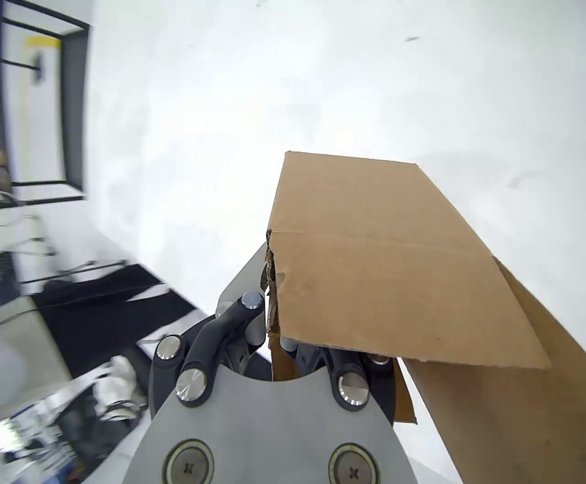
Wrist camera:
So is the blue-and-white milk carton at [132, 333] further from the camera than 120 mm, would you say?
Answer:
I can't find the blue-and-white milk carton in this picture.
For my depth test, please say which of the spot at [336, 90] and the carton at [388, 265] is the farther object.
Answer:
The spot at [336, 90] is further.
